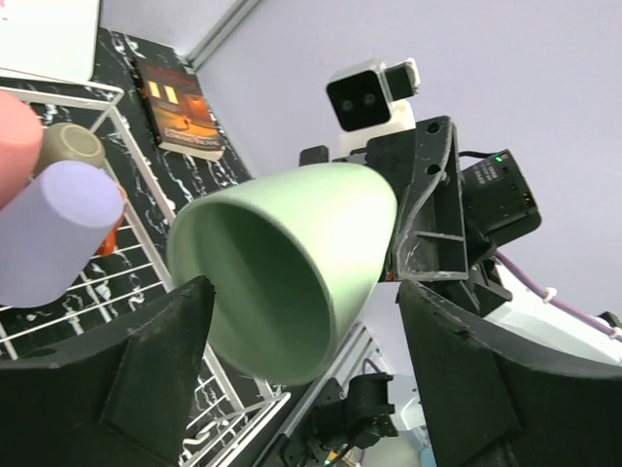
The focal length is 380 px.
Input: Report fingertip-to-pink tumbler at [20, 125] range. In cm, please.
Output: 29.6 centimeters
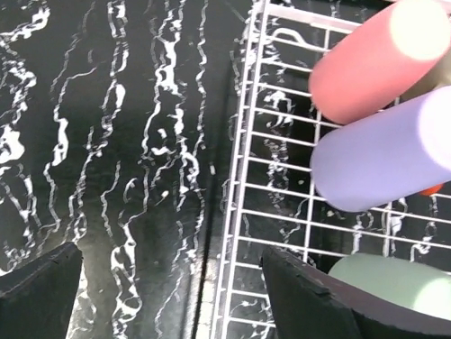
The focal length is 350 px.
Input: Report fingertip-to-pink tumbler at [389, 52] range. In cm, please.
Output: 24.5 centimeters
